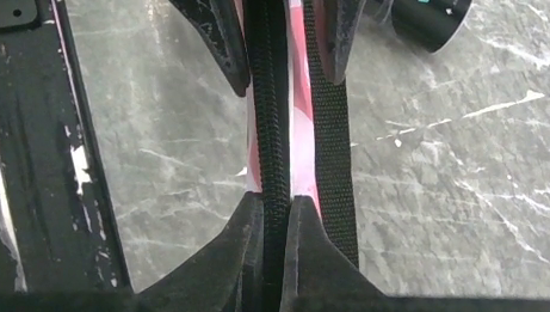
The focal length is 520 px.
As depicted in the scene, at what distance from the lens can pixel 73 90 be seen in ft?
1.387

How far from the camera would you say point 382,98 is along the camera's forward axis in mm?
480

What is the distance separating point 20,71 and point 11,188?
92 mm

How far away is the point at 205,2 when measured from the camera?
0.384 ft

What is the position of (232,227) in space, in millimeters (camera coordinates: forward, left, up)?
(116, 9, -16)

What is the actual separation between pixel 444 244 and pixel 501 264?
6.3 cm

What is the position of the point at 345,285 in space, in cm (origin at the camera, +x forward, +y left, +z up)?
(8.4, -1.1, -2.1)

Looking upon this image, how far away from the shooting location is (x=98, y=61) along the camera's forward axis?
431 mm

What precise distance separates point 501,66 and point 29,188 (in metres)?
0.447

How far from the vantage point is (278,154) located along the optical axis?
13.8 centimetres

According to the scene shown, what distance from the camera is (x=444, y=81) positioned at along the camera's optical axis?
49.6cm

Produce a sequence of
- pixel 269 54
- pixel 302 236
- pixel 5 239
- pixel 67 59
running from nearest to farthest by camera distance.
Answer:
pixel 302 236 < pixel 269 54 < pixel 5 239 < pixel 67 59

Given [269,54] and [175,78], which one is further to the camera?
[175,78]

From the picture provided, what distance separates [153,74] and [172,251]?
0.147m

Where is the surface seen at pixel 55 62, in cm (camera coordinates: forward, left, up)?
(42.2, 17.6, 7.5)

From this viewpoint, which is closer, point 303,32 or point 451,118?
point 303,32

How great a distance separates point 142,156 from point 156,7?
128 mm

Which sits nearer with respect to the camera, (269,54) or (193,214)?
(269,54)

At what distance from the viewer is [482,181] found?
49.0cm

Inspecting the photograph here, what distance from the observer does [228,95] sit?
44.9 cm

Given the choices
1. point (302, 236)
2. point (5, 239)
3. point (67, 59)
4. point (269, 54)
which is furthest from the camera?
point (67, 59)

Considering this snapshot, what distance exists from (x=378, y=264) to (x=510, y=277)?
135mm

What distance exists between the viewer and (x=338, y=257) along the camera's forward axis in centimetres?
9.6
